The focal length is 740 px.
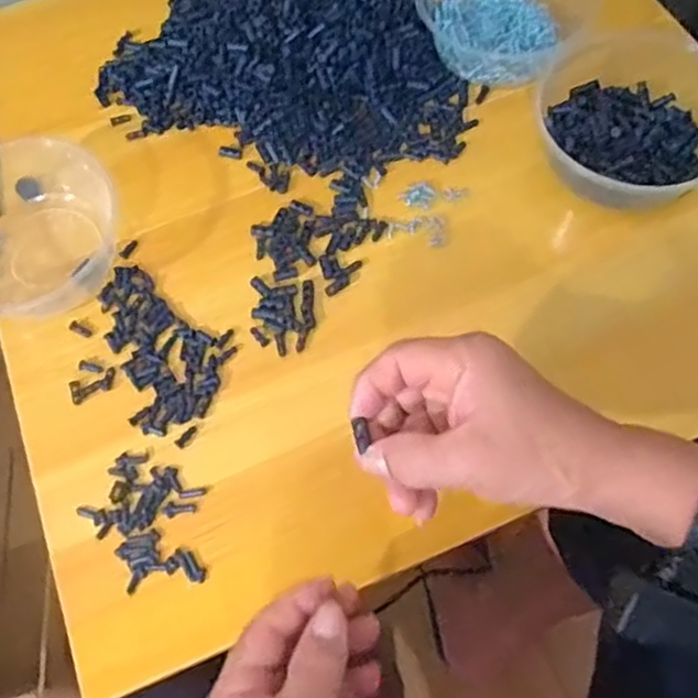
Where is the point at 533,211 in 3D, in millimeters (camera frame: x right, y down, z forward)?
(135, -101, 548)

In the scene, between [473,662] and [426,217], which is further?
[473,662]

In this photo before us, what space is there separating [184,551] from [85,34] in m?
0.458

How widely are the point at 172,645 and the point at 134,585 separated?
42 mm

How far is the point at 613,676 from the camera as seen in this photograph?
490mm

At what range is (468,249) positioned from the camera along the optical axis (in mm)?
532

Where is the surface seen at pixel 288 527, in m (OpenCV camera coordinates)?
(-0.038, 0.111, 0.469)

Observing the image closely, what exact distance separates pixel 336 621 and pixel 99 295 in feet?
0.975

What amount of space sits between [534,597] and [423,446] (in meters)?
0.525

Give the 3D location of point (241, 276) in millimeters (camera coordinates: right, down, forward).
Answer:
(-78, -53, 533)

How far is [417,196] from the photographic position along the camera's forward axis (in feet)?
1.806

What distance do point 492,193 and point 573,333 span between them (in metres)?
0.120

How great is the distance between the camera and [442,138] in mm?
569

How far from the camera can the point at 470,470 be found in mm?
349

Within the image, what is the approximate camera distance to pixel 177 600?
1.491 feet

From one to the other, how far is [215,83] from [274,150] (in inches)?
2.95

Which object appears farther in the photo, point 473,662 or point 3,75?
point 473,662

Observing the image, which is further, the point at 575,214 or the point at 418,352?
the point at 575,214

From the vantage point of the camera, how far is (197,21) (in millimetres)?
598

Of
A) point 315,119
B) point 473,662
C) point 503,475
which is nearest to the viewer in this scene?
point 503,475

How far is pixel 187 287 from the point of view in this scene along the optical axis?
0.532m

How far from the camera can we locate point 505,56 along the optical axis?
0.582m

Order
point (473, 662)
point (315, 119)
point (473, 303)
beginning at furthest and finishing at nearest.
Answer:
point (473, 662)
point (315, 119)
point (473, 303)
